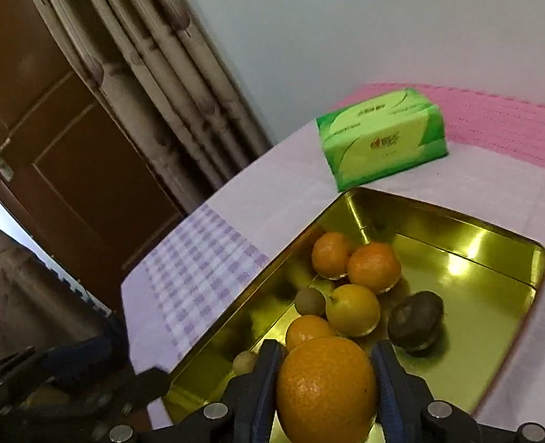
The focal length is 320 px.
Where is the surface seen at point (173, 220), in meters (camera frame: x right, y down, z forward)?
(-0.436, -0.013, 1.369)

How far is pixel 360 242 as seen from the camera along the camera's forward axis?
0.903 feet

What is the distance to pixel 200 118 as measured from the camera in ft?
3.690

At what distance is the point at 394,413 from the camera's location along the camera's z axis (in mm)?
68

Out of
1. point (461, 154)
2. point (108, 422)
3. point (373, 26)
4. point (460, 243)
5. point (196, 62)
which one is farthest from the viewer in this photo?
point (196, 62)

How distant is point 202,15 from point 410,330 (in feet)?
3.770

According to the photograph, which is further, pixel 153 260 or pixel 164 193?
pixel 164 193

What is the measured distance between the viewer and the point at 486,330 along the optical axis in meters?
0.169

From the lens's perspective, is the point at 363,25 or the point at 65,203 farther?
the point at 65,203

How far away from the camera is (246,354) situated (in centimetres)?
22.3

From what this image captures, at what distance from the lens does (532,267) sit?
0.515 ft

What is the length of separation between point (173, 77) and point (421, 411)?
46.59 inches

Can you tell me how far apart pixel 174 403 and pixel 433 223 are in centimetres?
23.7

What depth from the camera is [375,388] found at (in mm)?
87

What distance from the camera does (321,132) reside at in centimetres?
35.0

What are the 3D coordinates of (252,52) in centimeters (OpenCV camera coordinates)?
(-7.7, -51.0, 87.9)

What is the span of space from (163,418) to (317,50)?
717 mm

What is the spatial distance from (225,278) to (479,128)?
35.2 cm

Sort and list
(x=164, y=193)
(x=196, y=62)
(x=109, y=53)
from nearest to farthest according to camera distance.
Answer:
1. (x=109, y=53)
2. (x=196, y=62)
3. (x=164, y=193)

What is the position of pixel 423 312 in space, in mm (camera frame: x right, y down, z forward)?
(88, 52, 167)

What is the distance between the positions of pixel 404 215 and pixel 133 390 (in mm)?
224

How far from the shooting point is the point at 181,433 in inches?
2.50

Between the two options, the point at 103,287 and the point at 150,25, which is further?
the point at 103,287
